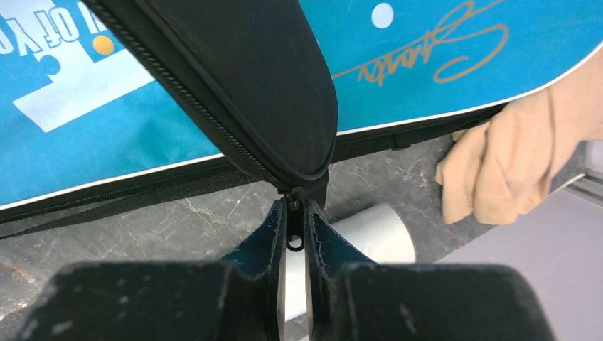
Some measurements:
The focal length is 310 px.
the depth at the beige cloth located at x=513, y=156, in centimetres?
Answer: roughly 30.5 centimetres
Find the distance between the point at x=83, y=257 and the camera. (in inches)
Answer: roughly 10.2 inches
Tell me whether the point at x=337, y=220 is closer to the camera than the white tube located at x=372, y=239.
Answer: no
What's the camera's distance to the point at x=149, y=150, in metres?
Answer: roughly 0.227 metres
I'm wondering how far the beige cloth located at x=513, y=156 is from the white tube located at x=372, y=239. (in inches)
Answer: roughly 6.6 inches
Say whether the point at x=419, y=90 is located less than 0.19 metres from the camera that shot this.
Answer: no
